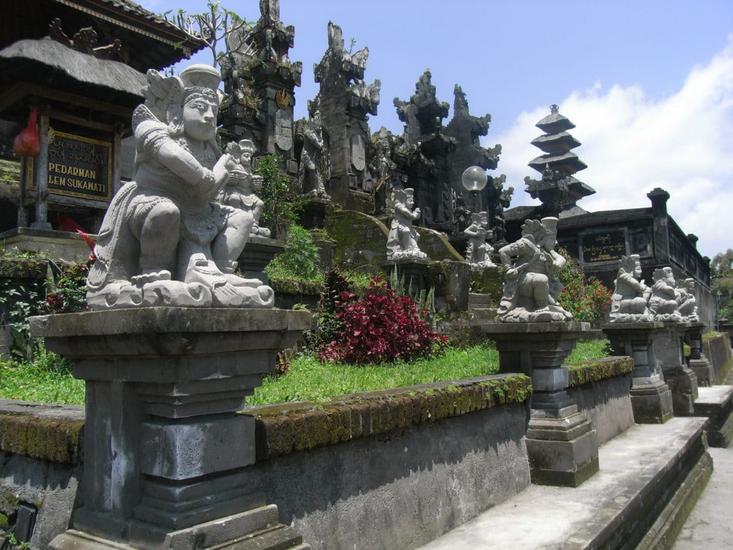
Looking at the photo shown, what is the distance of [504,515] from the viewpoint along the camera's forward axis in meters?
4.90

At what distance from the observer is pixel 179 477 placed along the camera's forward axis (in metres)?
2.51

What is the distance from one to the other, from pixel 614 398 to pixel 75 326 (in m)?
7.61

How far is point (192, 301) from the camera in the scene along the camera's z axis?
255 cm

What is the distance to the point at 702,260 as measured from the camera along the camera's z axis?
33.1 m

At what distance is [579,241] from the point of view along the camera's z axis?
24.6 m

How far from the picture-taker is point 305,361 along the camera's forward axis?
7.65m

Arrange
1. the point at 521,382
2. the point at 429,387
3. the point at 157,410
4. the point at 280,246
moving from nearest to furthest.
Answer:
the point at 157,410 < the point at 429,387 < the point at 521,382 < the point at 280,246

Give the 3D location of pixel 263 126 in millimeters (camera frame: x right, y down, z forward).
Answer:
(-2821, -4077, 16594)

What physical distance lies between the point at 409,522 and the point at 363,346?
382 centimetres

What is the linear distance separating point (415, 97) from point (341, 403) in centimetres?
2583

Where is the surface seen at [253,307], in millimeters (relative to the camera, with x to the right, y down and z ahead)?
(-520, 147, 2777)

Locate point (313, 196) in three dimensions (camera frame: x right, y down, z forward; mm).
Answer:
(-1282, -1883, 14523)

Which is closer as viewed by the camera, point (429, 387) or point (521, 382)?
point (429, 387)

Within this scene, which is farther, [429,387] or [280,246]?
[280,246]

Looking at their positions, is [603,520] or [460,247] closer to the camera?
[603,520]

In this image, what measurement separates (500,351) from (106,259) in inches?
169

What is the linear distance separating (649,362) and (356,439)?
25.6ft

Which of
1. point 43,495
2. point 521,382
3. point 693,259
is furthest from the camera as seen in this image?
point 693,259

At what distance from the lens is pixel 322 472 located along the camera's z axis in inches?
139

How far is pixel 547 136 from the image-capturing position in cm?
3875

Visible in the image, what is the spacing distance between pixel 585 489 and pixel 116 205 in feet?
15.5

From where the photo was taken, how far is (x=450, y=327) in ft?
35.2
